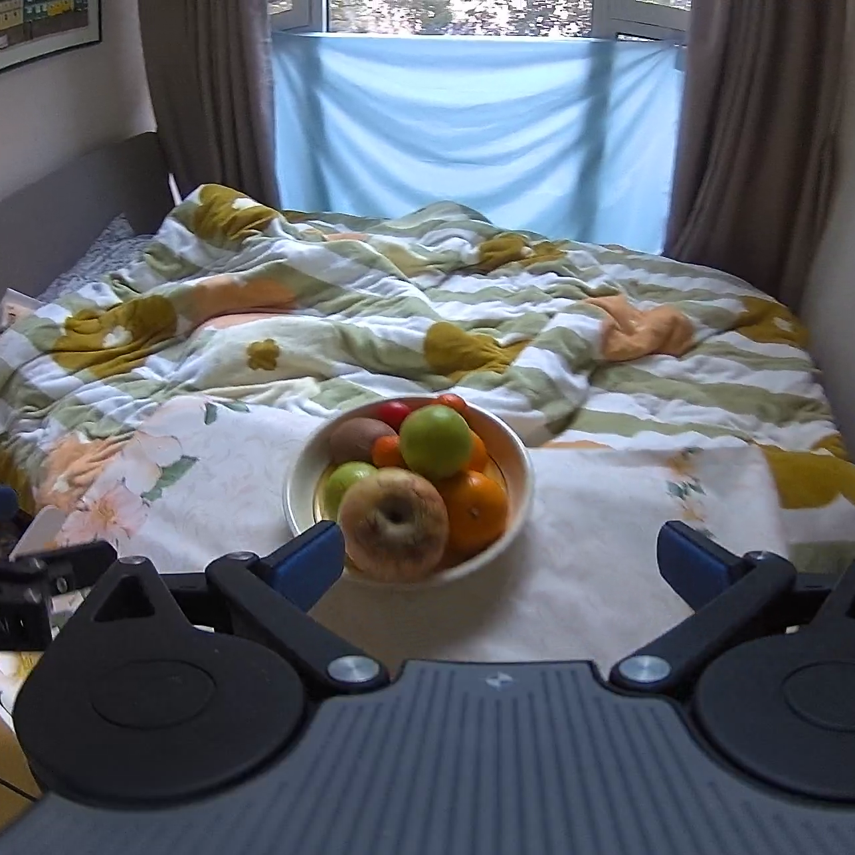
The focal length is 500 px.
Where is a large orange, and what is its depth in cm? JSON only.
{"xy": [477, 505], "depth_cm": 33.5}
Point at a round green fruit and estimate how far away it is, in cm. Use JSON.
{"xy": [436, 436], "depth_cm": 33.7}
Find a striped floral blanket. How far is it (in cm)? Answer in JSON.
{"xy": [248, 304], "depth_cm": 92.6}
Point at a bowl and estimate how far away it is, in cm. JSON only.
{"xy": [510, 463], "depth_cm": 41.0}
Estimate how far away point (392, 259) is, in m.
1.086
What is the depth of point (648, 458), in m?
0.456
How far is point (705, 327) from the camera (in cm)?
95.1
